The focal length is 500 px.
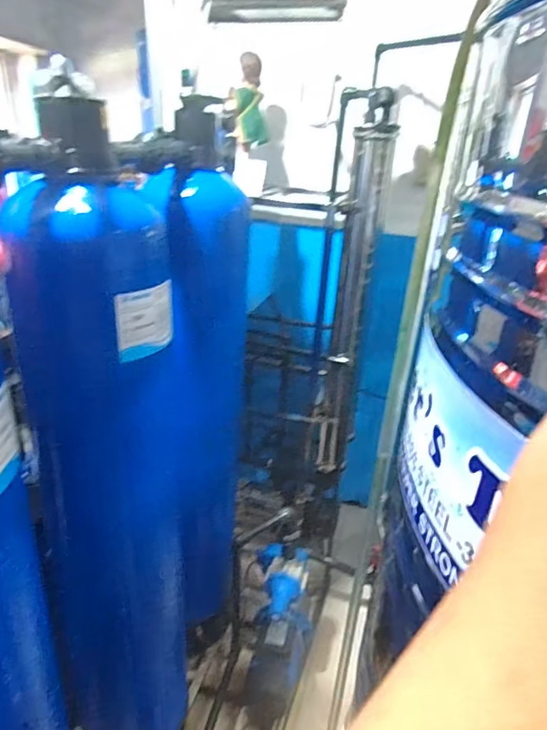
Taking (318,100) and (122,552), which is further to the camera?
(318,100)

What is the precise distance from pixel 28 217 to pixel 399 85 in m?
1.303

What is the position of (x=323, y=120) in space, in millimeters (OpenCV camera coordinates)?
(187, -920, 1878)

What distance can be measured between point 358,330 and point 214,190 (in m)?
0.725

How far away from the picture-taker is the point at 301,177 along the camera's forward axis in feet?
6.746

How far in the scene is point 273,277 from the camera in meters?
1.932

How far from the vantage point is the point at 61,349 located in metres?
0.809

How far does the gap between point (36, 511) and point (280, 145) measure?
60.74 inches

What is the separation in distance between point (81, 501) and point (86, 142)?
0.624 metres

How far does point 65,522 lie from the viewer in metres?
0.944

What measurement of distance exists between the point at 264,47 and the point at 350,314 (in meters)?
1.056

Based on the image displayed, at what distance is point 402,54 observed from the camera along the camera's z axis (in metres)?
1.500

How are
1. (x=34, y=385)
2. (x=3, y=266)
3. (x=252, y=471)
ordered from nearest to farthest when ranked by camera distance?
1. (x=3, y=266)
2. (x=34, y=385)
3. (x=252, y=471)

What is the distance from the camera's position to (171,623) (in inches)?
44.76

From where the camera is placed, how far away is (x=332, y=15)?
1.680m

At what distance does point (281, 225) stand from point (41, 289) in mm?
1243

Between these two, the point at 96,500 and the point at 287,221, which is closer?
the point at 96,500

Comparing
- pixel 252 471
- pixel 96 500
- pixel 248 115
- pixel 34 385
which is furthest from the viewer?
pixel 252 471

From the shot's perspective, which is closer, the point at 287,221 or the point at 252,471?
the point at 287,221

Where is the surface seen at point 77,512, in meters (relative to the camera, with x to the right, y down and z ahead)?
(-0.371, 0.278, 0.945)

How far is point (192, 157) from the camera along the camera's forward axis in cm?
105.4

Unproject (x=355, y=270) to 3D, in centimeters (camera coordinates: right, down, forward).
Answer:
(25.1, -29.1, 153.6)

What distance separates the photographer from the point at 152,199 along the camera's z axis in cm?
101.6
